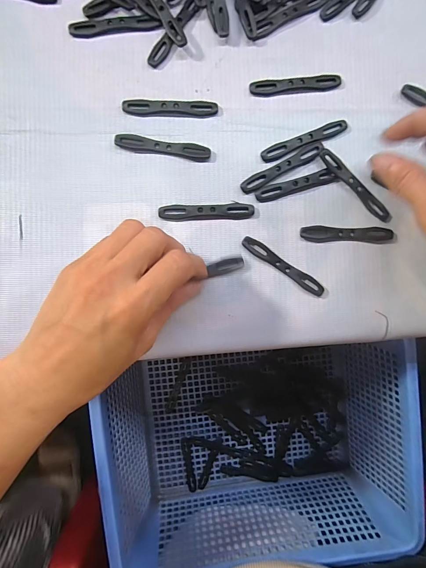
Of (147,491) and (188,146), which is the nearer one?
(188,146)

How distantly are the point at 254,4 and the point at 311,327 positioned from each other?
0.239 m

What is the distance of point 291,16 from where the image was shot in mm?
234

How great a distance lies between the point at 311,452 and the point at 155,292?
348 millimetres

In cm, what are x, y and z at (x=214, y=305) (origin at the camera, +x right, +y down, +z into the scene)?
(0.1, 1.6, 22.7)

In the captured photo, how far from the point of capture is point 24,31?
225 mm

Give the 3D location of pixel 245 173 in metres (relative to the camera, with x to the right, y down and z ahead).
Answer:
(0.024, -0.082, 0.232)

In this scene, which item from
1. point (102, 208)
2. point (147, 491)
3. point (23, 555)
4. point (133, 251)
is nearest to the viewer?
point (133, 251)

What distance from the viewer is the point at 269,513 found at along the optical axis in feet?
1.145

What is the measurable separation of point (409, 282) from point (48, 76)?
30.6 centimetres

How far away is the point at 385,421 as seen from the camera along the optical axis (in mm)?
333

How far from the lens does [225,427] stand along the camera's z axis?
1.273ft

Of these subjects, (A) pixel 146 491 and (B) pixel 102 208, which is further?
(A) pixel 146 491

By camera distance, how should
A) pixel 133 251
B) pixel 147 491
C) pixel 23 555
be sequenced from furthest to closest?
pixel 23 555 → pixel 147 491 → pixel 133 251

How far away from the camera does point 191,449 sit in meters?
0.384

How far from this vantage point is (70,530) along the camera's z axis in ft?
1.241

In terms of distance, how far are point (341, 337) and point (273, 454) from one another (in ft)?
0.782

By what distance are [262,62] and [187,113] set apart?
7.0cm

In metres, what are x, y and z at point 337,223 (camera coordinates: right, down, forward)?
(0.093, -0.046, 0.235)

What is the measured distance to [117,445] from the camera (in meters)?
0.305

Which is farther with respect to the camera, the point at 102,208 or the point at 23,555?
the point at 23,555

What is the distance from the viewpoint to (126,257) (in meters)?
0.171
